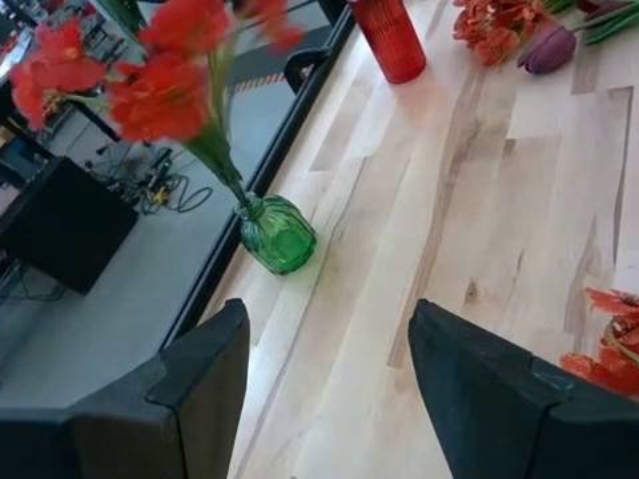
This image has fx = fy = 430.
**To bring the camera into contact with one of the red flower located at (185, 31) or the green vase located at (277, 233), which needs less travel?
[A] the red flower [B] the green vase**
[A]

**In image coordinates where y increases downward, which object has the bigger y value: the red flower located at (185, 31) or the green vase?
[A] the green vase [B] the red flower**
[A]

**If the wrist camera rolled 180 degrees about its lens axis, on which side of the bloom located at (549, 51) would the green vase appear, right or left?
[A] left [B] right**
[B]

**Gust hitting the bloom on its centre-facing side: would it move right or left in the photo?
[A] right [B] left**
[A]

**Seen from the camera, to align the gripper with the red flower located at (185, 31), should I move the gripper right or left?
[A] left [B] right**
[A]

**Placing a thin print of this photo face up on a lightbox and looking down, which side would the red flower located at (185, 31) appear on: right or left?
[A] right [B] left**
[B]

